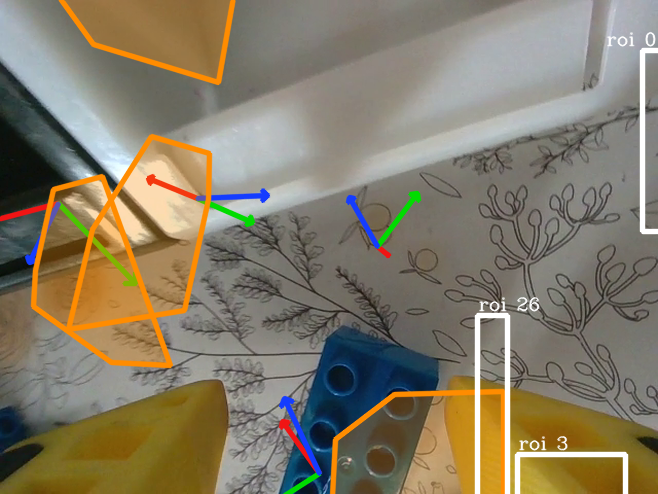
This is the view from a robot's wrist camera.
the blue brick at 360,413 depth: 10.4 centimetres
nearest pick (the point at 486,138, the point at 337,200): The point at 486,138
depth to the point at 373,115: 8.6 centimetres
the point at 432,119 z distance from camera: 8.7 centimetres
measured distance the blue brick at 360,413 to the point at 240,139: 7.4 centimetres
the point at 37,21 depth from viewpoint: 6.9 centimetres
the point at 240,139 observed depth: 8.9 centimetres
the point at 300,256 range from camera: 13.2 centimetres
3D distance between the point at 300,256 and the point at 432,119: 6.3 centimetres
